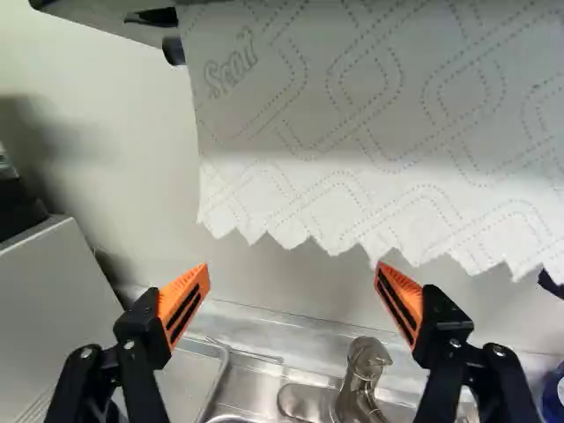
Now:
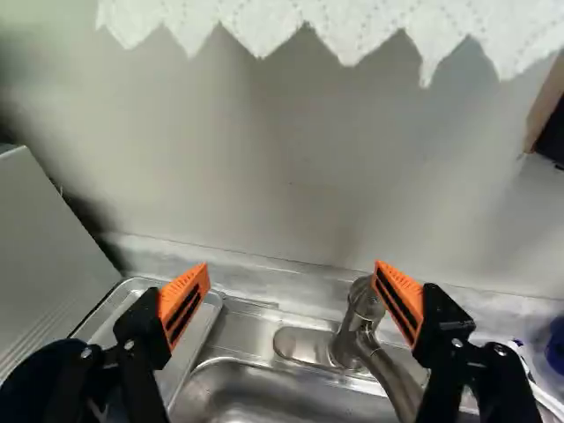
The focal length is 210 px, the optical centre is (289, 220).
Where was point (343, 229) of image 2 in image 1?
[342, 288]
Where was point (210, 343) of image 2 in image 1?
[216, 400]
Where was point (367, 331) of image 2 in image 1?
[366, 391]
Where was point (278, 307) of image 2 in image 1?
[282, 363]
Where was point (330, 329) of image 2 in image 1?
[332, 386]
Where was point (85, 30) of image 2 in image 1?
[138, 134]
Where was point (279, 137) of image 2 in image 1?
hidden
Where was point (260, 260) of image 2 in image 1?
[266, 314]
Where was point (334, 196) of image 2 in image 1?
[333, 261]
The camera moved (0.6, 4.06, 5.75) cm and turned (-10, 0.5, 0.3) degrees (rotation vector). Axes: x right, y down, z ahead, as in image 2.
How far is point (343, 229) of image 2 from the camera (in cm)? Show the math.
Match in image 1: (342, 288)
Lens distortion: small
With the camera's turn undone = (342, 288) rotated by (10, -0.5, -0.3) degrees = (338, 249)
Disparity in y = 249 - 229 = 20 px
Pixels from centre = 249 - 220 = 29 px
Depth = (focal length × move down - pixels from centre × move ahead) / disparity = (210 × 4.06 - 29 × 5.75) / 20 = (852.6 - 166.75) / 20 = 685.85 / 20 = 34.3 cm
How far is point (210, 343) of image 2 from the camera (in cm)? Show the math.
Match in image 1: (216, 400)
Lens distortion: small
With the camera's turn undone = (216, 400) rotated by (10, -0.5, -0.3) degrees = (223, 345)
Disparity in x = 223 - 210 = 13 px
Pixels from centre = 223 - 289 = -66 px
Depth = (focal length × move right - pixels from centre × move ahead) / disparity = (210 × 0.6 - (-66) × 5.75) / 13 = (126 - (-379.5)) / 13 = 505.5 / 13 = 38.9 cm
